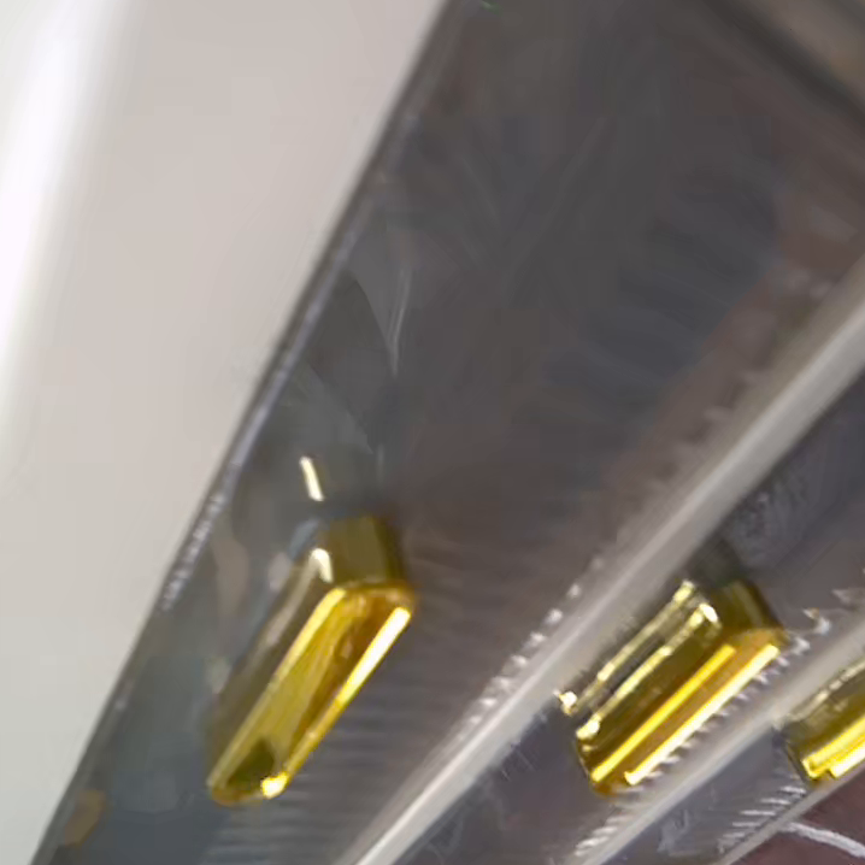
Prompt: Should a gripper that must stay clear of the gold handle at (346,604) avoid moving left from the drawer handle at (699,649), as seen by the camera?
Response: yes

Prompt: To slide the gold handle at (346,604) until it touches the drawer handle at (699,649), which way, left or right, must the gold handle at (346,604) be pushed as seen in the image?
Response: right

